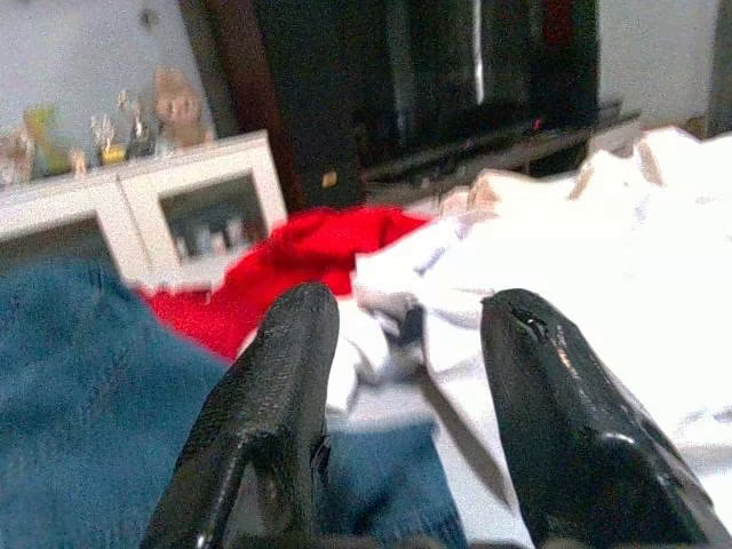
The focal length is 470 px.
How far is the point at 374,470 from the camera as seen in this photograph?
0.182 metres

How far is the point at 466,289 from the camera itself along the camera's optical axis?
0.282 meters

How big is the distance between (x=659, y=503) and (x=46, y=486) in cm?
24.2

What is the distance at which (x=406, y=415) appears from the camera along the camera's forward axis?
26.2 centimetres

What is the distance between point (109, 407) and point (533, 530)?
23.7 centimetres

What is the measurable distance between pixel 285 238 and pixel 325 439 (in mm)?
406

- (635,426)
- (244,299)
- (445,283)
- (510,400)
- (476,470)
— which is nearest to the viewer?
(635,426)

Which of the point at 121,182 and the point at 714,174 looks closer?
the point at 714,174

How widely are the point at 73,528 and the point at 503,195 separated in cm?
48.5

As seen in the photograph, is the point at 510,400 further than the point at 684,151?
No

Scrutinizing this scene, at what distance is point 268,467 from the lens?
60 millimetres

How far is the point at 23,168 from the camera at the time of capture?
1.081m

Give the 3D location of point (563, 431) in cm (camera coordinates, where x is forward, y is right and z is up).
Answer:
(6.4, 2.7, -2.2)

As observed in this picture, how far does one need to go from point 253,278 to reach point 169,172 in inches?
25.95

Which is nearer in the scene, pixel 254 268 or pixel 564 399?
pixel 564 399

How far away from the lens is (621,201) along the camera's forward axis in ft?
1.090

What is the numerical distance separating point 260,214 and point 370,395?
37.71 inches

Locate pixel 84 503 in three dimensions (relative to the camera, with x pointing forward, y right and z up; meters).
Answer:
(0.196, -0.121, -0.098)

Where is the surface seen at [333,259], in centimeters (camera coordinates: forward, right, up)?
(44.8, -3.4, 1.3)

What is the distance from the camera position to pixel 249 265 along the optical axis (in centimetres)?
48.8

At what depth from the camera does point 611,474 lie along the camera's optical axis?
0.059 m

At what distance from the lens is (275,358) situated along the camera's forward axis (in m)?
0.071

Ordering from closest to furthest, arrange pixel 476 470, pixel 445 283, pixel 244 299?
1. pixel 476 470
2. pixel 445 283
3. pixel 244 299
